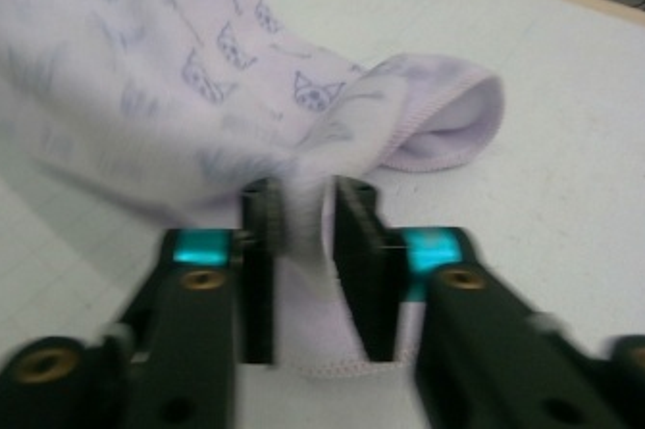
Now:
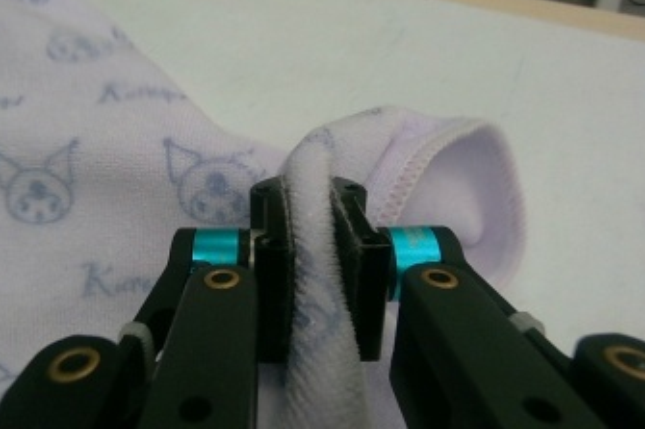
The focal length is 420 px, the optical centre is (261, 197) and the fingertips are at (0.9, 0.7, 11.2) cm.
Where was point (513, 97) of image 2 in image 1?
[520, 44]
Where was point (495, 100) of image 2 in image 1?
[507, 45]
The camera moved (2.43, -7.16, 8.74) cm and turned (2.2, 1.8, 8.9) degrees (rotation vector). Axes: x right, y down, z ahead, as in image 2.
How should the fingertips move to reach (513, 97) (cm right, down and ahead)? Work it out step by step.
Match in image 1: (520, 44)
Lens distortion: small
Without the rotation = (520, 44) rotated by (-2.2, -1.8, -8.9) degrees = (474, 29)
Parallax in y = 29 - 97 = -68 px
Pixels from centre = 29 - 197 = -168 px
Depth = (focal length * move down - pixels from centre * move ahead) / parallax = (420 * (-7.16) - (-168) * 8.74) / (-68) = (-3007.2 - (-1468.32)) / (-68) = -1538.88 / (-68) = 22.6 cm
Right of the camera: about 13.7 cm
Down from the camera: about -5.5 cm
Offset = (right, down, depth) - fingertips = (13.7, -5.5, 22.6) - (0.9, 0.7, 11.2) = (12.8, -6.2, 11.4) cm
Is that point where the fingertips would close? no
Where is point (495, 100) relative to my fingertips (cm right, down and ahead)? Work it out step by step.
Match in image 1: (507, 45)
Lens distortion: small
Without the rotation = (507, 45) rotated by (-2.2, -1.8, -8.9) degrees = (462, 31)
Parallax in y = 31 - 100 = -69 px
Pixels from centre = 31 - 197 = -166 px
Depth = (focal length * move down - pixels from centre * move ahead) / parallax = (420 * (-7.16) - (-166) * 8.74) / (-69) = (-3007.2 - (-1450.84)) / (-69) = -1556.36 / (-69) = 22.6 cm
Right of the camera = (x - centre x) * depth / focal length = (495 - 261) * 22.6 / 420 = 12.6 cm
Down from the camera = (y - centre y) * depth / focal length = (100 - 197) * 22.6 / 420 = -5.2 cm
Offset = (right, down, depth) - fingertips = (12.6, -5.2, 22.6) - (0.9, 0.7, 11.2) = (11.7, -5.9, 11.4) cm
Is that point where the fingertips would close? no
